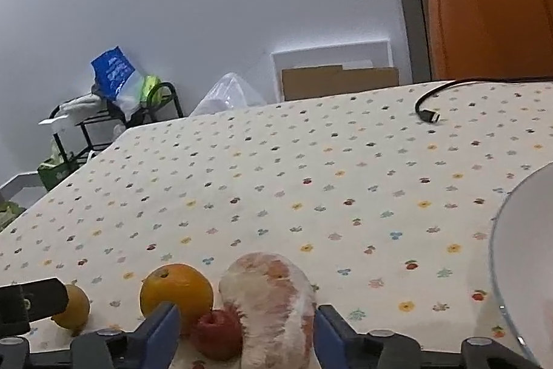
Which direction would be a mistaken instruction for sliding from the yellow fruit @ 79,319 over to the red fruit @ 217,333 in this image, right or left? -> left
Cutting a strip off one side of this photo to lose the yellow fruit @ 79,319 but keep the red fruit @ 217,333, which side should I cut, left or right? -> left
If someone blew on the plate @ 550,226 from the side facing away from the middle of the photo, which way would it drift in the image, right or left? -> left
